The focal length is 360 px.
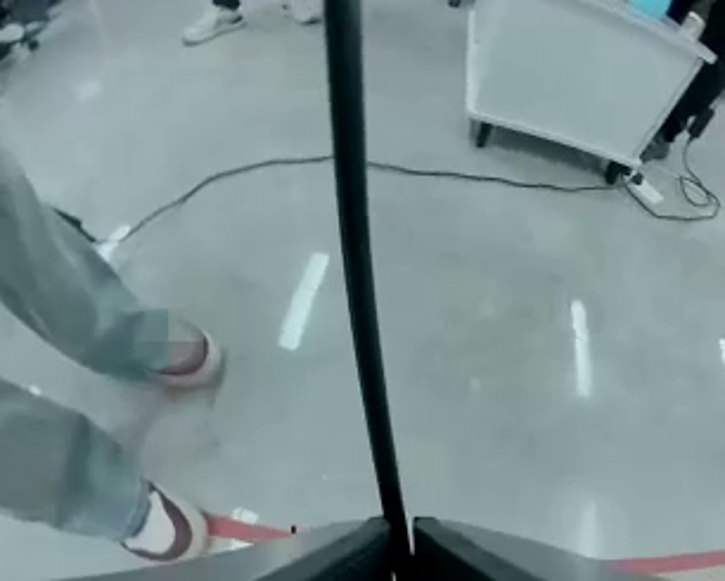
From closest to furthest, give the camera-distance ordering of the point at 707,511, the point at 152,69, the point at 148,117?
the point at 707,511 < the point at 148,117 < the point at 152,69

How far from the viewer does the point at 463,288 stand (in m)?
0.651

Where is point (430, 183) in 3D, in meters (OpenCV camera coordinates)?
(0.152, -0.249, 0.812)

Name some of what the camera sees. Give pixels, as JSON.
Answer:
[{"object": "cable", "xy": [351, 195]}]

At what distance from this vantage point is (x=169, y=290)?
64.3cm

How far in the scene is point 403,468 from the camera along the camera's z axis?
476mm

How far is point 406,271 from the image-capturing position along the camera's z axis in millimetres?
669

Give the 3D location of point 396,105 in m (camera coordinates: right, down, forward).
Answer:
(0.090, -0.540, 1.001)

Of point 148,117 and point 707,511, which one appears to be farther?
point 148,117

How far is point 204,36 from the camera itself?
1.249m

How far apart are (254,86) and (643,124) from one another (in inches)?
42.99

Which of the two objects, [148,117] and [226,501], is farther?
[148,117]

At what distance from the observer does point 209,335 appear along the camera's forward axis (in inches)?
22.32

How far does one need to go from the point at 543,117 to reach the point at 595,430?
746 mm

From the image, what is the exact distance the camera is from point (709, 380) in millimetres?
549

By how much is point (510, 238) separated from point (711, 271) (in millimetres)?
642

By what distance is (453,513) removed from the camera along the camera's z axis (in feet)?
1.427

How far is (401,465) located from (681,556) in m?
0.531
